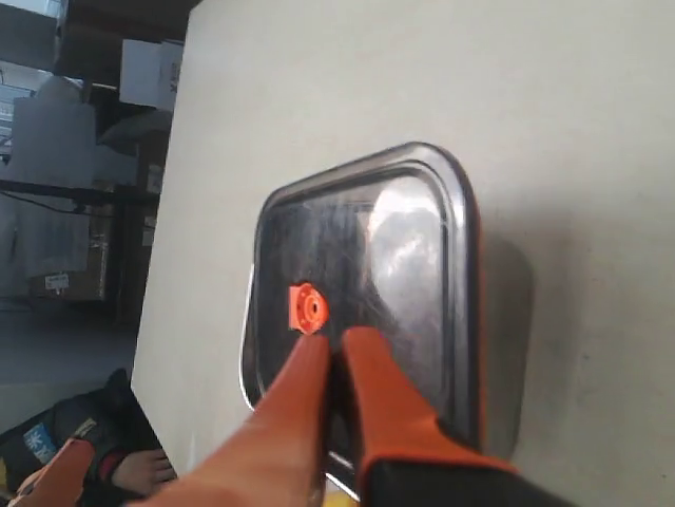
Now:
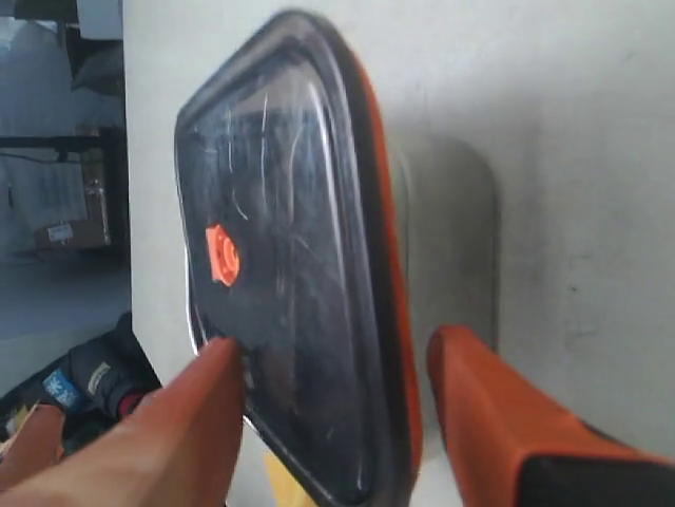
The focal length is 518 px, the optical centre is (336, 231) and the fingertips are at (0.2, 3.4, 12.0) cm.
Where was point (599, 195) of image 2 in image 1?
[610, 290]
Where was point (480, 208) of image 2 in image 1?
[520, 291]
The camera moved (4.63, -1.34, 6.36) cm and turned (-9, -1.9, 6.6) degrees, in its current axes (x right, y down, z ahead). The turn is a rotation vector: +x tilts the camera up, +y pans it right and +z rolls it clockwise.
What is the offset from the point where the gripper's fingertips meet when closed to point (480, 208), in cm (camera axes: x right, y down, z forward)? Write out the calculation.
Match in image 1: (520, 291)
Lens distortion: small
Corrected for the turn = (520, 291) rotated by (9, 1.9, -6.6) degrees = (540, 187)
Shift in x = 540 - 480 = 60 px
Pixels from centre = 540 - 336 = 204 px
Depth = (focal length * move right - pixels from centre * move ahead) / shift = (518 * 4.63 - 204 * 6.36) / 60 = (2398.34 - 1297.44) / 60 = 1100.9 / 60 = 18.3 cm
Right of the camera = (x - centre x) * depth / focal length = (480 - 336) * 18.3 / 518 = 5.1 cm
Down from the camera = (y - centre y) * depth / focal length = (208 - 231) * 18.3 / 518 = -0.8 cm
Offset = (right, down, depth) - fingertips = (5.1, -0.8, 18.3) - (0.2, 3.4, 12.0) = (4.9, -4.2, 6.3) cm
Between the fingers? no
